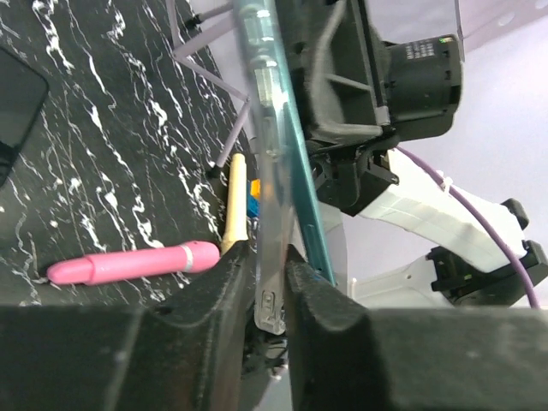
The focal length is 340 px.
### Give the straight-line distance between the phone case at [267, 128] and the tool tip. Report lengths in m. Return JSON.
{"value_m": 0.067}

